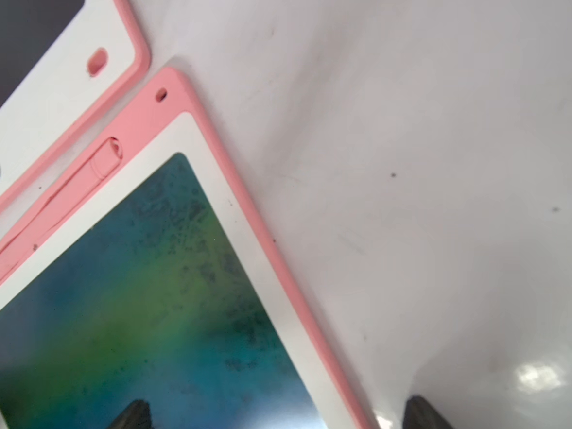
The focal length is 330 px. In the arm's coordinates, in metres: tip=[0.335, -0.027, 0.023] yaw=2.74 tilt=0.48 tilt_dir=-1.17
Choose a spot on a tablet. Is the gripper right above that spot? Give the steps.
Tablet: pixel (133, 295)
Where the gripper would land: (291, 402)
Gap right in the image ≈ -0.064 m
Gap up in the image ≈ 0.026 m
Image right, in the arm's axes = (cos(yaw), sin(yaw)) = (cos(2.74), sin(2.74)) = (-0.920, 0.391)
Image up, in the arm's axes = (-sin(yaw), cos(yaw)) = (-0.391, -0.920)
Move = gap right · image right + gap up · image up = -0.064 · (-0.920, 0.391) + 0.026 · (-0.391, -0.920) = (0.049, -0.049) m
New position = tip + move = (0.335, -0.027) + (0.049, -0.049) = (0.384, -0.076) m
Length of the move = √(0.049² + (-0.049)²) = 0.069 m
Lined up (within 0.02 m)? 0.069 ≥ 0.02, so no
